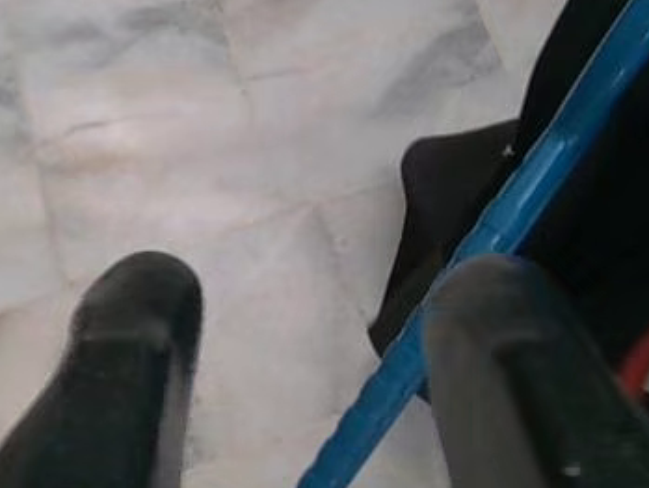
true distance the spot at (71, 58) to the spot at (344, 280): 0.49 m
distance the spot at (49, 4) to the spot at (64, 289): 0.43 m
the spot at (93, 101) depth from viewpoint: 0.98 m
nearer item, the spot at (369, 261) vs the spot at (49, 4): the spot at (369, 261)
distance camera to the spot at (324, 105): 0.98 m
depth at the spot at (71, 58): 1.00 m
